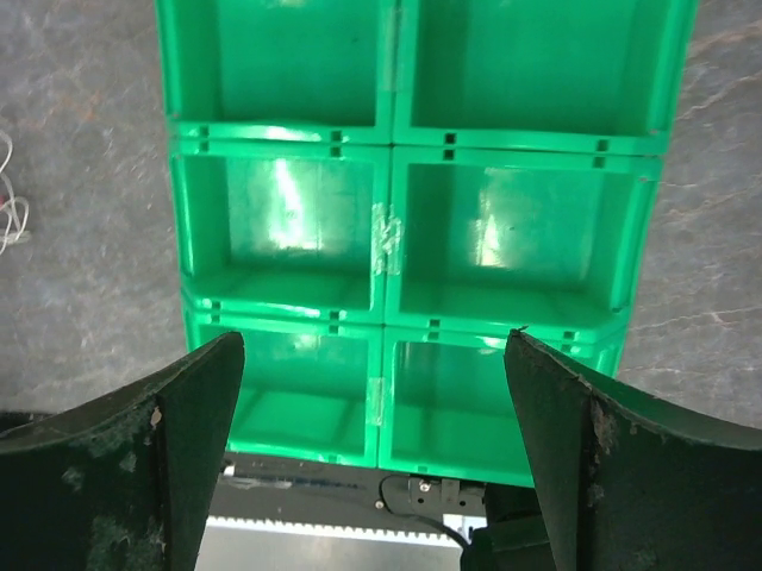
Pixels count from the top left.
Operator: How far in the gripper's pointing direction does the green tray at pixel (578, 76) lie beyond the fingertips?
Robot: 24.3 centimetres
Operator: how far is the green tray at pixel (578, 76) off the gripper centerline, left or right?
Robot: Right 14.8 centimetres
